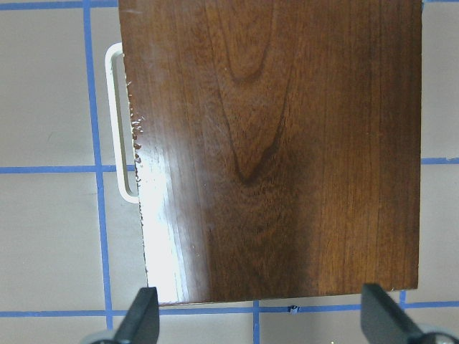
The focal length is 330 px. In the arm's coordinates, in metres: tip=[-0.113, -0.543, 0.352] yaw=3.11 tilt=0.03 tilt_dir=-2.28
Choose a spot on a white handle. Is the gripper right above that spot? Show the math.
White handle: at (115, 50)
Going straight down, the gripper lands at: (243, 220)
Error right in the picture: about -0.125 m
Error up in the picture: about 0.167 m
Picture right, in the arm's axes = (cos(yaw), sin(yaw)) = (cos(3.11), sin(3.11)) = (-1.000, 0.032)
Picture up, in the arm's axes = (-sin(yaw), cos(yaw)) = (-0.032, -1.000)
Move = error right * picture right + error up * picture up = -0.125 * (-1.000, 0.032) + 0.167 * (-0.032, -1.000) = (0.120, -0.171) m
Target = tip + move = (-0.113, -0.543) + (0.120, -0.171) = (0.007, -0.714) m
Distance to move = sqrt(0.120^2 + (-0.171)^2) = 0.209 m
Lined up (within 0.02 m)? 0.209 >= 0.02, so no
